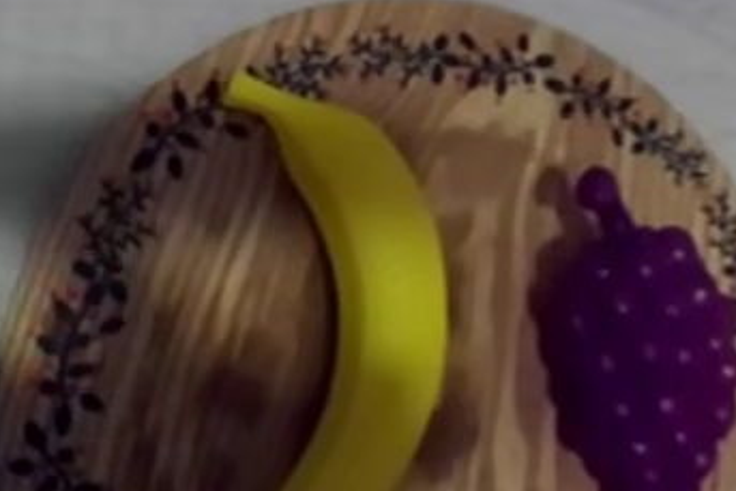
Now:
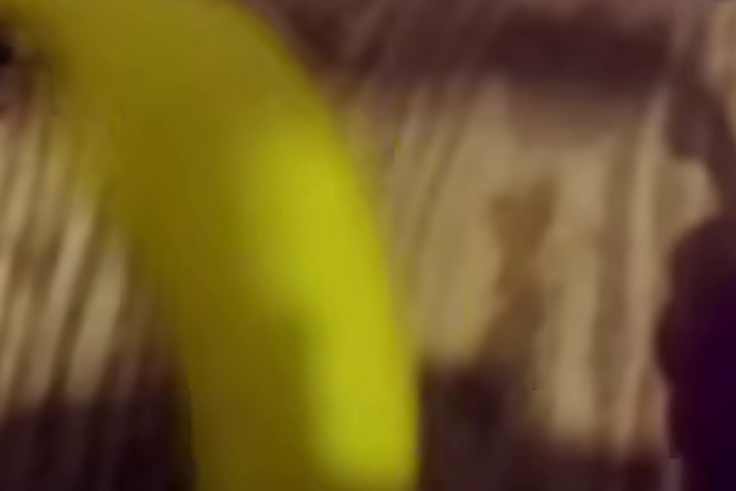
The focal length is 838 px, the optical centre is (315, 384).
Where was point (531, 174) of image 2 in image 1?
[459, 207]
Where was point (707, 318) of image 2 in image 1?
[554, 283]
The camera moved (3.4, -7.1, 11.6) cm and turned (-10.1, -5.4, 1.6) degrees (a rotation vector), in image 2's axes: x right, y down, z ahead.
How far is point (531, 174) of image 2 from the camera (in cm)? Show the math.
In image 1: (459, 207)
Lens distortion: too large to triangulate
Depth ≈ 13.6 cm
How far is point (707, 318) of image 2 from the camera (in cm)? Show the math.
In image 1: (554, 283)
Lens distortion: too large to triangulate
Depth ≈ 13.7 cm
